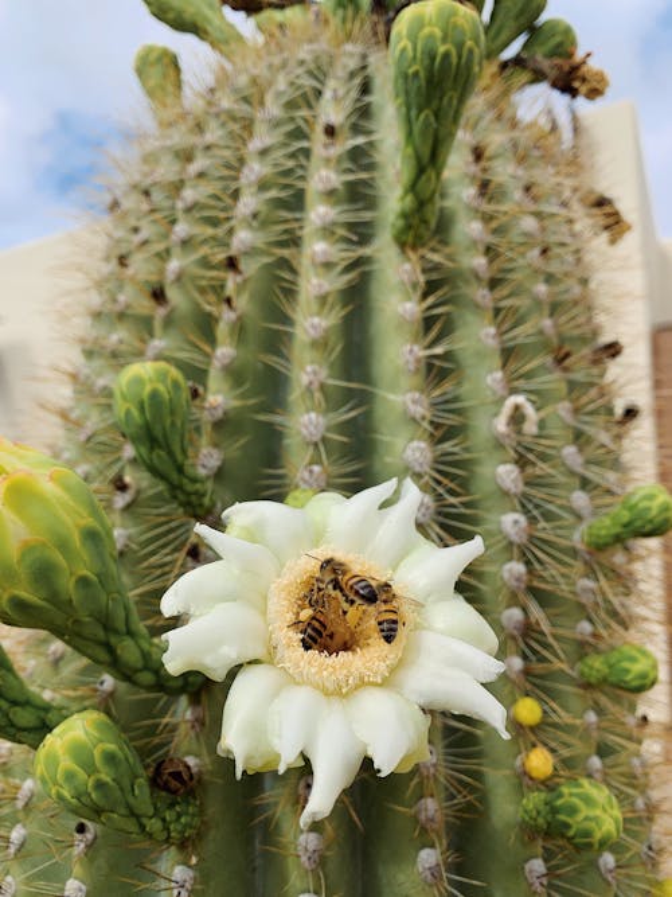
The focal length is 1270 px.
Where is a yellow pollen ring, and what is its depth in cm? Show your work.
Location: (363, 634)
Edge pixels: (277, 578), (383, 679)
Apparent span = √((383 − 277)² + (679 − 578)²) = 146 px
Actual span ≈ 3.5 cm
Depth = focal length × actual span / apparent span = 1270 × 3.5 / 146 = 30.4 cm
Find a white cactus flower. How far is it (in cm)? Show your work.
Location: (333, 639)
Edge pixels: (175, 582), (506, 714)
Apparent span = √((506 − 175)² + (714 − 582)²) = 356 px
Actual span ≈ 8.6 cm
Depth = focal length × actual span / apparent span = 1270 × 8.6 / 356 = 30.7 cm
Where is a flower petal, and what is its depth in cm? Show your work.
Location: (317, 744)
Edge pixels: (297, 686), (329, 812)
Apparent span = √((329 − 297)² + (812 − 686)²) = 130 px
Actual span ≈ 3.0 cm
Depth = focal length × actual span / apparent span = 1270 × 3.0 / 130 = 29.3 cm
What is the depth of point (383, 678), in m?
0.30
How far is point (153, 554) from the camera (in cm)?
40.2
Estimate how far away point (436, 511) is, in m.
0.40
